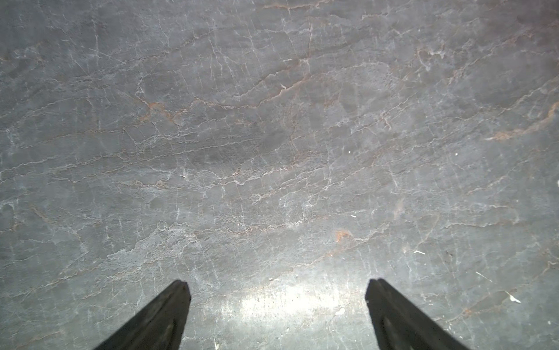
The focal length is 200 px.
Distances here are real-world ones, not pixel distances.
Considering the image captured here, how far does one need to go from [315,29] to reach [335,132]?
0.388ft

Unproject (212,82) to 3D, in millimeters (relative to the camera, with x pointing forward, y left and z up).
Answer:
(227, 76, 102)

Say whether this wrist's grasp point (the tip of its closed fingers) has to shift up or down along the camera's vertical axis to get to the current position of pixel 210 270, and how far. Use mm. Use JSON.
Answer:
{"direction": "down", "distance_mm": 50}

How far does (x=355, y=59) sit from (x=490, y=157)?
0.676 ft

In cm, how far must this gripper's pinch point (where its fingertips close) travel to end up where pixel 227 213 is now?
14.2

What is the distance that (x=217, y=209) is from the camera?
224 millimetres

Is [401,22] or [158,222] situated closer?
[158,222]

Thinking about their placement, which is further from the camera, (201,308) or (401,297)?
(201,308)

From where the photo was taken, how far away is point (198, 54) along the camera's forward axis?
227mm

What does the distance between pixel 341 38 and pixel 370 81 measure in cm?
5.9

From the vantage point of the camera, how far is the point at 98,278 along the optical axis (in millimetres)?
213

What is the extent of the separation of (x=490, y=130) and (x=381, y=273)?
219 mm

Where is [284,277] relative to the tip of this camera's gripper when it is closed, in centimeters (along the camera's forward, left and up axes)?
(13.1, -0.7, -5.9)

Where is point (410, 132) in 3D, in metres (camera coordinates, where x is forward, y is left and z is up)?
(0.240, -0.163, 0.050)

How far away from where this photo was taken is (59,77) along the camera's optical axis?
21.7cm

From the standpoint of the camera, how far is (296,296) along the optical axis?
226mm

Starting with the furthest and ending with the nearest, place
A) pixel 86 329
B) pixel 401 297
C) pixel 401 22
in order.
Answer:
pixel 401 22 → pixel 86 329 → pixel 401 297

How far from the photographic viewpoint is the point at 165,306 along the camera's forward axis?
0.076 metres

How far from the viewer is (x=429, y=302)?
23.5 cm

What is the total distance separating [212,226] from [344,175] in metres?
0.163

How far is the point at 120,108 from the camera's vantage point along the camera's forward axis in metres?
0.220

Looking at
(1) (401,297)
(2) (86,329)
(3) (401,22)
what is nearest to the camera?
(1) (401,297)

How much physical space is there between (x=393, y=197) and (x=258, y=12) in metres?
0.263

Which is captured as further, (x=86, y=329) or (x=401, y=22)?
(x=401, y=22)

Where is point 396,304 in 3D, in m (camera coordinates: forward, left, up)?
(0.074, -0.045, -0.045)

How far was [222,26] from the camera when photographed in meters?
0.229

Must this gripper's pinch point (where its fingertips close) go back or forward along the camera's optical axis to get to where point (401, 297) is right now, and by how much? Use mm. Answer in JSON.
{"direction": "back", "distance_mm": 17}
